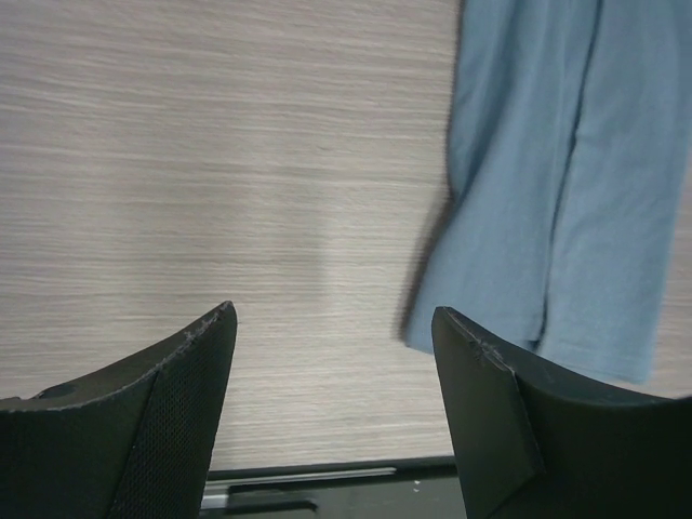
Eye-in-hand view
how far sideways is the cloth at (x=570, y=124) from the tool tip
Tell me briefly.
Answer: 19.5 cm right.
How far ahead along the tool axis is the cloth from the TCP? Tell me briefly.
Answer: Something like 23.5 cm.
